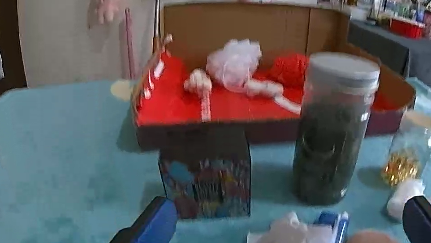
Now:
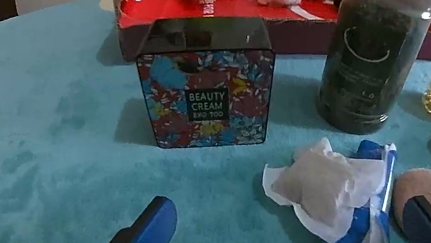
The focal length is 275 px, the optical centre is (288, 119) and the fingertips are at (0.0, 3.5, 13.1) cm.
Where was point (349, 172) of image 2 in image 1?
[306, 234]
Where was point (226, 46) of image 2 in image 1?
[217, 156]
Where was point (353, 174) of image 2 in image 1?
[308, 236]
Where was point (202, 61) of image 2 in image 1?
[202, 165]
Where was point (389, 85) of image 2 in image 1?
[340, 170]
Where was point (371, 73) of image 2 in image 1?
[324, 164]
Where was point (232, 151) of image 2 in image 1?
[226, 222]
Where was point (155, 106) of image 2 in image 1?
[171, 192]
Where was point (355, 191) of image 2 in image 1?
out of view
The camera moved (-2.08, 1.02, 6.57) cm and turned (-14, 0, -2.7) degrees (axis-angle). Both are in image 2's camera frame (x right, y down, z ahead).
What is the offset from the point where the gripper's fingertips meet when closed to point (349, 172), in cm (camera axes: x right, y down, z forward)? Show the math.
In image 1: (306, 234)
Lens distortion: small
With the camera's turn undone = (306, 234) rotated by (14, 0, 2.7) degrees = (301, 162)
Parallax in x = 301 - 349 = -48 px
Pixels from centre = 301 - 288 = 13 px
Depth = (focal length · move right - pixels from centre · move ahead) / parallax = (275 · (-2.08) - 13 · 6.57) / (-48) = (-572 - 85.41) / (-48) = -657.41 / (-48) = 13.7 cm
Right of the camera = (x - centre x) · depth / focal length = (349 - 288) · 13.7 / 275 = 3.0 cm
Down from the camera = (y - centre y) · depth / focal length = (172 - 119) · 13.7 / 275 = 2.6 cm
From the fingertips = (right, down, depth) - fingertips = (3.0, 2.6, 13.7) - (0.0, 3.5, 13.1) = (3.0, -0.9, 0.6) cm
Between the fingers? maybe
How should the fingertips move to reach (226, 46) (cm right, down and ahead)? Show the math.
In image 1: (217, 156)
Lens distortion: too large to triangulate
Depth ≈ 12.3 cm
Right of the camera ≈ -2.9 cm
Down from the camera ≈ -3.4 cm
From the fingertips = (right, down, depth) - fingertips = (-2.9, -3.4, 12.3) - (0.0, 3.5, 13.1) = (-2.9, -6.9, -0.8) cm
Between the fingers? no
